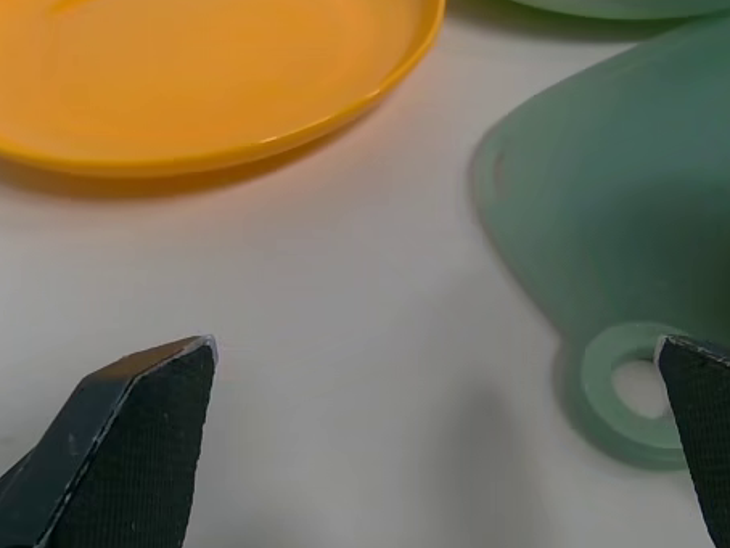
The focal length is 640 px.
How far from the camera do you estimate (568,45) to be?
25.1 cm

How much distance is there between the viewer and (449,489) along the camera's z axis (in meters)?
0.138

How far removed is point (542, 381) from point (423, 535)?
4.8 cm

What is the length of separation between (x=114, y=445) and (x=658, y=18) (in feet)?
0.878

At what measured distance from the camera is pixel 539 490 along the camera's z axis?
0.446 ft

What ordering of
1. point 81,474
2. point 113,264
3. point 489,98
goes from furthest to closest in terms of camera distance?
point 489,98, point 113,264, point 81,474

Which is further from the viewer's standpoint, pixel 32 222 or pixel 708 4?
pixel 708 4

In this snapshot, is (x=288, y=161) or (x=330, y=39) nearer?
(x=288, y=161)

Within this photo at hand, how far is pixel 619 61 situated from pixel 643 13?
0.086 ft

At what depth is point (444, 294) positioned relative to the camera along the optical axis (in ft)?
0.572

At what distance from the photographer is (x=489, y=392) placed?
15.3 centimetres

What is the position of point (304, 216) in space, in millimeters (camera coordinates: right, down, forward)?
(-19, -18, 198)

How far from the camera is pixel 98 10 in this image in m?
0.281

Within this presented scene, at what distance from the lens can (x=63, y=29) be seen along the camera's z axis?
0.892 feet

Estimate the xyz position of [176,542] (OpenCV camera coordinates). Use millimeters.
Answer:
(-24, 35, 80)

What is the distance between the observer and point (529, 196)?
194 mm

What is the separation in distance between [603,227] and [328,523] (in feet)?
0.374

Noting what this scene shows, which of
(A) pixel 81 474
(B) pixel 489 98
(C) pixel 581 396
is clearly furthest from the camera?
(B) pixel 489 98

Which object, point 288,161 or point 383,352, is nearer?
point 383,352

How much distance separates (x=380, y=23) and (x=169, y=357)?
209 mm

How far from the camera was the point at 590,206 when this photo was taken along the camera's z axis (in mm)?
190

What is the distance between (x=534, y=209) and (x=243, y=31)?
151 mm

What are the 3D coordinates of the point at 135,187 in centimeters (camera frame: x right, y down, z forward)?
(-7.5, -2.8, 21.1)
